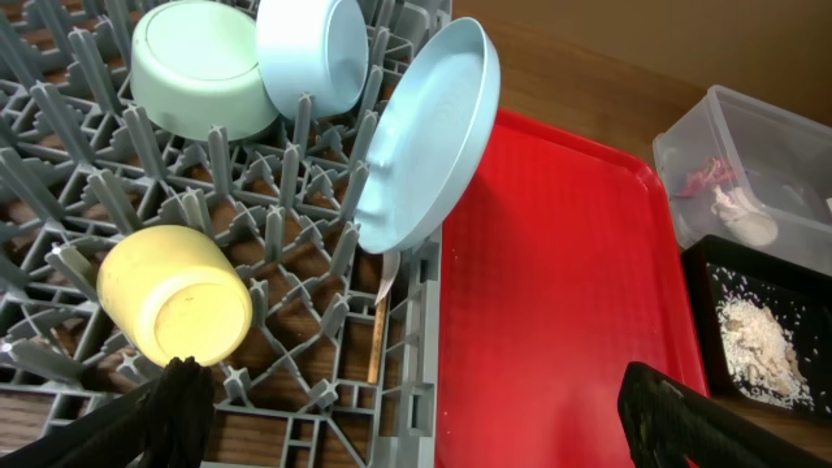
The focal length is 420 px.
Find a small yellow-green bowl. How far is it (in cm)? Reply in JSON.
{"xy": [176, 293], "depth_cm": 21.0}
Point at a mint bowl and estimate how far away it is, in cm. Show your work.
Position in the image: (200, 65)
Opposite edges: (130, 90), (256, 57)
Size in pixels = √((256 - 130)² + (90 - 57)²) = 130 px
Real size ≈ 9.7 cm
Distance from the camera = focal length × real size / size in pixels = 420 × 9.7 / 130 = 31.3 cm
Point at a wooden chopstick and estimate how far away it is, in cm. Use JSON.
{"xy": [376, 345], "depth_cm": 33.4}
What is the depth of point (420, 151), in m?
0.357
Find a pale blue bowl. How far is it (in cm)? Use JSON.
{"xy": [312, 52], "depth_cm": 31.6}
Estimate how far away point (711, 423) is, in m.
0.066
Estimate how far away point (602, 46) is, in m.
0.658
